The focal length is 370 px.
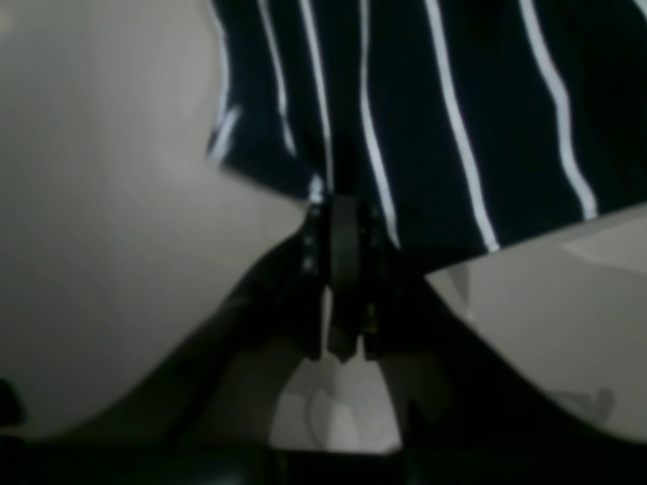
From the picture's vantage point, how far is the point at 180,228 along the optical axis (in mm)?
251

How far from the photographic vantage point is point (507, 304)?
0.158m

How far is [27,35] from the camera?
26.7cm

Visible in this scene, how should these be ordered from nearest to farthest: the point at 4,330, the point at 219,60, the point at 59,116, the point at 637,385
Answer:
the point at 637,385 → the point at 219,60 → the point at 59,116 → the point at 4,330

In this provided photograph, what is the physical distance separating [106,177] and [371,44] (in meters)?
0.213

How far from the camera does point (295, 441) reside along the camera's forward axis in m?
0.249

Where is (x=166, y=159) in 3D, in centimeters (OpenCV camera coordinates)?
(-10.1, -5.3, 24.1)

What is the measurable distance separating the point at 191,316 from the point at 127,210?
9.0cm

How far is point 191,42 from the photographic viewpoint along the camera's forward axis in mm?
207

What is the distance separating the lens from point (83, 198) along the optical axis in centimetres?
28.8

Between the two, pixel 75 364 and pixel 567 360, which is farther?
pixel 75 364

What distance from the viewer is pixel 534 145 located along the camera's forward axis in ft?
0.471

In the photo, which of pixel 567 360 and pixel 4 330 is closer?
pixel 567 360

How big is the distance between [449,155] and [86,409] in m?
0.431

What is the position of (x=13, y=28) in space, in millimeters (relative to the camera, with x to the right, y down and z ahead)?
(-224, -155, 272)

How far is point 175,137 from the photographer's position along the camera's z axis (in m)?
0.233

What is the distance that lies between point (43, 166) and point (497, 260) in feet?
1.106

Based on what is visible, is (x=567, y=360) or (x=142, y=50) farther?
(x=142, y=50)

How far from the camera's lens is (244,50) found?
0.619 feet

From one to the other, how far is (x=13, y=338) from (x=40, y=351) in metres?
0.048

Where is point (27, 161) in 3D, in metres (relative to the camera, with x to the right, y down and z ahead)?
(-0.239, -0.066, 0.305)

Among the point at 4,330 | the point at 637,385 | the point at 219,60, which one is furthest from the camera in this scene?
the point at 4,330

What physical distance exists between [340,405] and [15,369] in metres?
0.422
